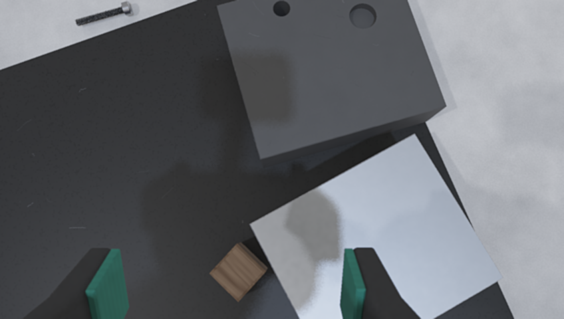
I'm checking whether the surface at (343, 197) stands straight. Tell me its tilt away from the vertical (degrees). 90
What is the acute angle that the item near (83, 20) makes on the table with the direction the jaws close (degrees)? 17
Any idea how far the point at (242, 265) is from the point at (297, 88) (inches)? 4.3
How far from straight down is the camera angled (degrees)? 9
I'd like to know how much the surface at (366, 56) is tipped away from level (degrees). 0
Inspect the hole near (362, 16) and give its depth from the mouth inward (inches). 0.2
